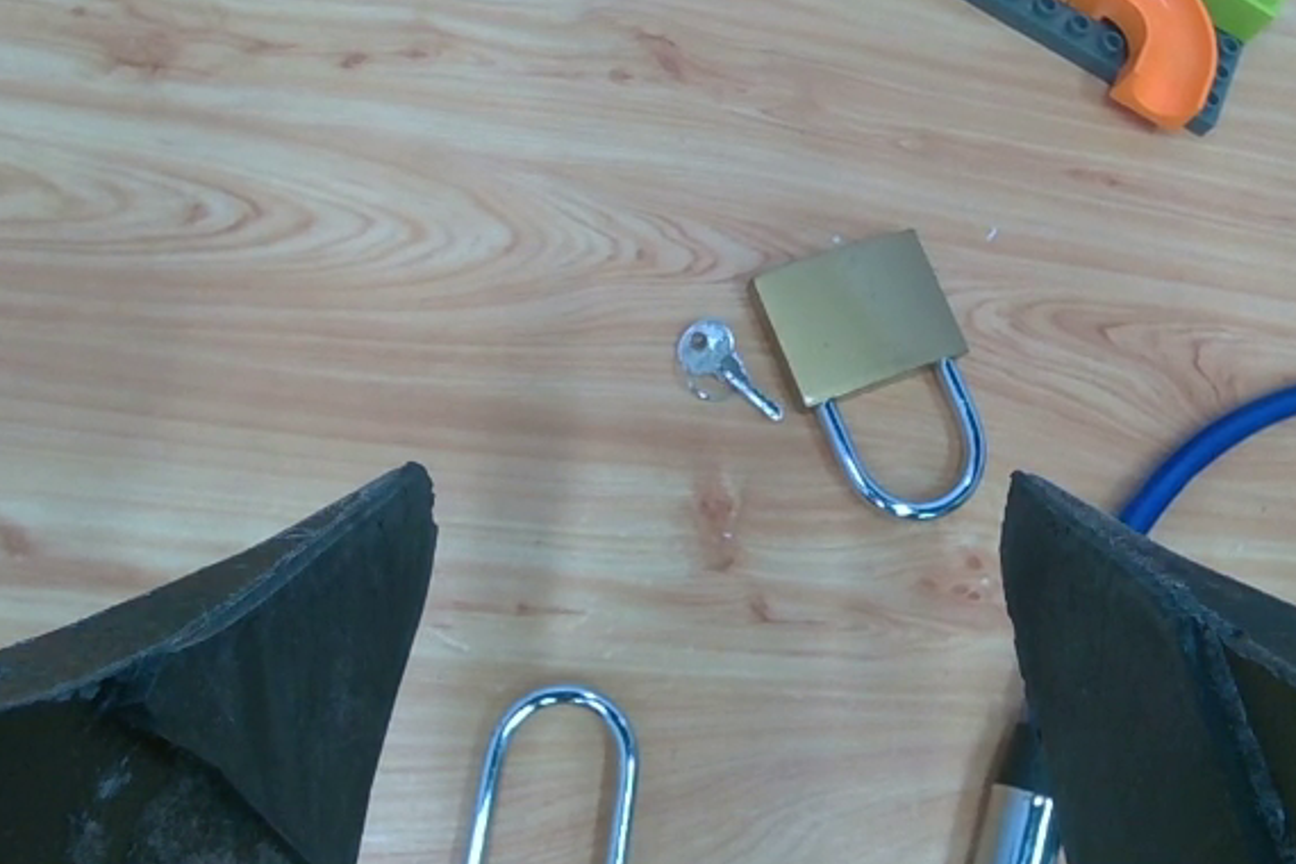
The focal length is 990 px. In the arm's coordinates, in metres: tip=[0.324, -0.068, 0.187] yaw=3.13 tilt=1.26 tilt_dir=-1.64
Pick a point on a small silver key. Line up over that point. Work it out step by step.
Small silver key: pixel (710, 360)
Spot straight below the gripper: (613, 627)
Gap right in the image ≈ 0.029 m
Gap up in the image ≈ 0.090 m
Image right, in the arm's axes = (cos(yaw), sin(yaw)) = (cos(3.13), sin(3.13)) = (-1.000, 0.012)
Image up, in the arm's axes = (-sin(yaw), cos(yaw)) = (-0.012, -1.000)
Move = gap right × image right + gap up × image up = 0.029 × (-1.000, 0.012) + 0.090 × (-0.012, -1.000) = (-0.030, -0.090) m
Target = tip + move = (0.324, -0.068) + (-0.030, -0.090) = (0.294, -0.158) m
Distance to move = √((-0.030)² + (-0.090)²) = 0.095 m
Already lined up (within 0.02 m)? 0.095 ≥ 0.02, so no
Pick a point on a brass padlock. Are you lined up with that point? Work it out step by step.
Brass padlock: pixel (858, 312)
Spot straight below the gripper: (613, 627)
Gap right in the image ≈ 0.080 m
Gap up in the image ≈ 0.108 m
Image right, in the arm's axes = (cos(yaw), sin(yaw)) = (cos(3.13), sin(3.13)) = (-1.000, 0.012)
Image up, in the arm's axes = (-sin(yaw), cos(yaw)) = (-0.012, -1.000)
Move = gap right × image right + gap up × image up = 0.080 × (-1.000, 0.012) + 0.108 × (-0.012, -1.000) = (-0.081, -0.107) m
Target = tip + move = (0.324, -0.068) + (-0.081, -0.107) = (0.243, -0.175) m
Distance to move = √((-0.081)² + (-0.107)²) = 0.134 m
Lined up (within 0.02 m)? 0.134 ≥ 0.02, so no
